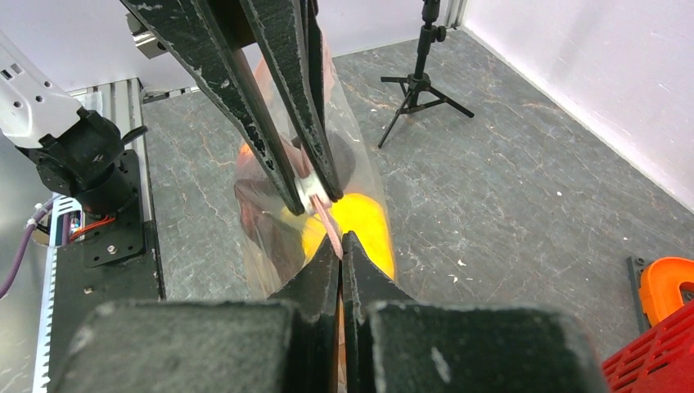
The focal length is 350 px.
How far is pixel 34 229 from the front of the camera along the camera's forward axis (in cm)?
46.9

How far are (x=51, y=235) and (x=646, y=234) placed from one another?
0.802 meters

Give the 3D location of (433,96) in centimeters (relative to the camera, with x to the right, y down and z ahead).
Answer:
(16.1, -18.5, 64.6)

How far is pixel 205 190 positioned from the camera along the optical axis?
517 mm

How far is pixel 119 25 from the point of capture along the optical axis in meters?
0.611

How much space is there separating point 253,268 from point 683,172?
630mm

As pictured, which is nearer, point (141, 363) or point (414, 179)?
point (141, 363)

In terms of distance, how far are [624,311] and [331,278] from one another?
18.68 inches

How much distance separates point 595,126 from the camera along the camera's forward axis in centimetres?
60.6

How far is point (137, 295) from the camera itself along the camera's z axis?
0.417 metres

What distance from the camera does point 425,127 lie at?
0.605 meters

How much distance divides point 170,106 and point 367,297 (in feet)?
2.190

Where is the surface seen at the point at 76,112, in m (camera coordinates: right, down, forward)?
(-0.292, -0.092, 0.381)

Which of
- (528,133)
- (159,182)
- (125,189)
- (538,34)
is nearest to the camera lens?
(125,189)

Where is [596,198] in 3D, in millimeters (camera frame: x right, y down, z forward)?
(367, 1, 514)

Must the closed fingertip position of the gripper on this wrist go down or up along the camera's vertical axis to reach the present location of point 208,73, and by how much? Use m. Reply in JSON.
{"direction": "up", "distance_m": 0.053}

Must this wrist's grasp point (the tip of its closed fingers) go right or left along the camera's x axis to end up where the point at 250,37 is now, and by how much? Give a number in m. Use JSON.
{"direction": "left", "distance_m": 0.028}

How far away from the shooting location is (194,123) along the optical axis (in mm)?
606

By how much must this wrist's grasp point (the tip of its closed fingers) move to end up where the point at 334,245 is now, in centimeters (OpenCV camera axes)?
(-0.2, 0.0, -2.8)

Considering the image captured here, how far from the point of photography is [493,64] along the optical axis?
2.381 ft

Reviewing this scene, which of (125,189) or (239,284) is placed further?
(125,189)

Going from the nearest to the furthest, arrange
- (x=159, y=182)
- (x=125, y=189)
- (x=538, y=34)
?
(x=125, y=189), (x=159, y=182), (x=538, y=34)

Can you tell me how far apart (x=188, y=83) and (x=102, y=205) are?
0.365 m

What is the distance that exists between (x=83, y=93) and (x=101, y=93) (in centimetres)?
3.4

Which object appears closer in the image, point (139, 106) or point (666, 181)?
point (666, 181)

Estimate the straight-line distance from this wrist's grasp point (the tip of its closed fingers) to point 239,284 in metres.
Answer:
0.320

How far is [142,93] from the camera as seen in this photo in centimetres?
67.5
